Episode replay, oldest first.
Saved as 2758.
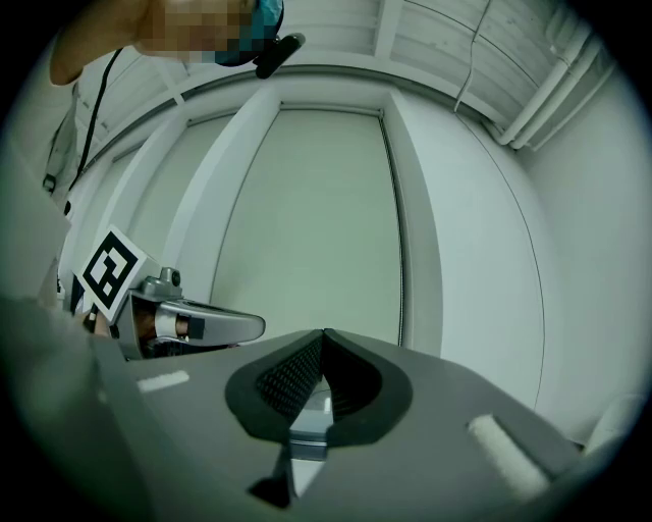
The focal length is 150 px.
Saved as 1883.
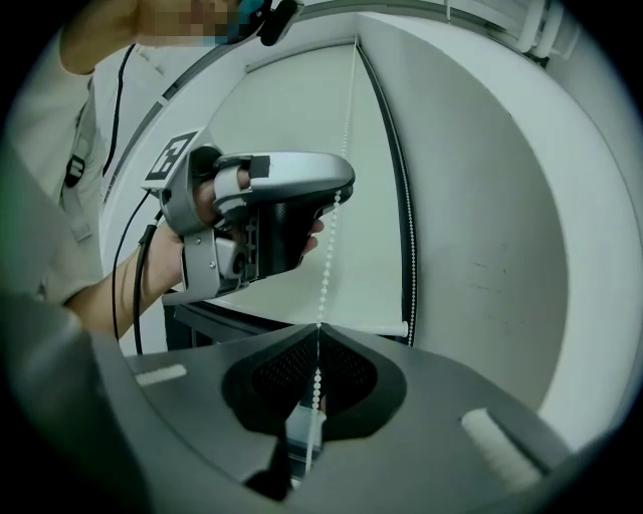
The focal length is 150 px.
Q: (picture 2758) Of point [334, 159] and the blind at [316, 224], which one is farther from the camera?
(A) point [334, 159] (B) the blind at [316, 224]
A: A
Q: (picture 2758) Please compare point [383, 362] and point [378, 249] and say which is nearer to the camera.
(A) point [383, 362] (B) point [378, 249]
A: A
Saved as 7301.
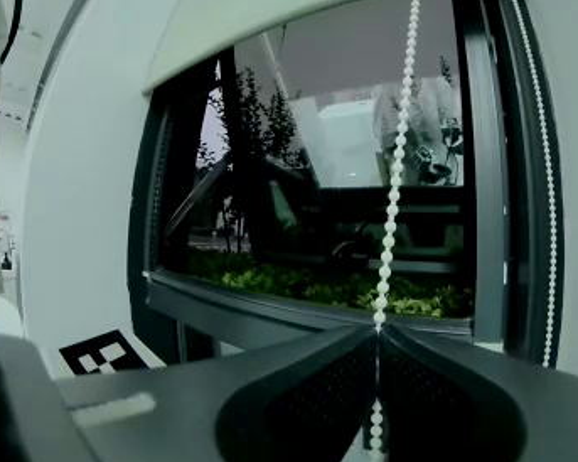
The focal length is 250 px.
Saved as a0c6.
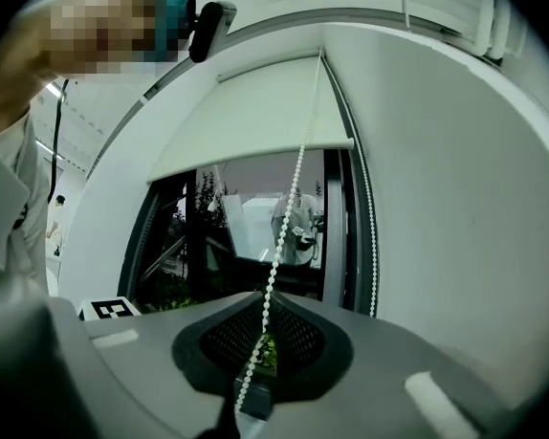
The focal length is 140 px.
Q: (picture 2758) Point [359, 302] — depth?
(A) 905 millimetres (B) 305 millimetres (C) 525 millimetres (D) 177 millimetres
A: C
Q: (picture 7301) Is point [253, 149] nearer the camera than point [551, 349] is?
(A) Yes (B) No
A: B
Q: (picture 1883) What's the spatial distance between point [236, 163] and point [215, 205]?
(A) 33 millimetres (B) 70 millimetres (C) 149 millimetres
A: A
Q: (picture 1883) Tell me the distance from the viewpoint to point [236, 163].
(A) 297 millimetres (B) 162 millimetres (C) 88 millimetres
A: C
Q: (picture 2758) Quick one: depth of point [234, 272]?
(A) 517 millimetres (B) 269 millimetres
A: A
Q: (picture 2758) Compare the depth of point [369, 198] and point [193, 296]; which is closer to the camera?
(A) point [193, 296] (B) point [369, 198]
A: A
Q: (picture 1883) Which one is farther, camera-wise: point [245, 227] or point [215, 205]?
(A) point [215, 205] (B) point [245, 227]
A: B
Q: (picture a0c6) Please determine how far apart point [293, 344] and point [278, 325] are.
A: 18 millimetres.
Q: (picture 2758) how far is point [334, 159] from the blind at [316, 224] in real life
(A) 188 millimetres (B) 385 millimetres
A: B
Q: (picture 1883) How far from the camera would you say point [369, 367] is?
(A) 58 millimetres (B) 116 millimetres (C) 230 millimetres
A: A
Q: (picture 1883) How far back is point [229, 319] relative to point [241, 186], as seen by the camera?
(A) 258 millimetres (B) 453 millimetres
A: A
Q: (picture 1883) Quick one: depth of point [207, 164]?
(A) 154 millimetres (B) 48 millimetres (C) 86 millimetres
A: C
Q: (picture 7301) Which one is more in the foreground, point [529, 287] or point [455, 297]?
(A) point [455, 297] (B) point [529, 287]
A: B
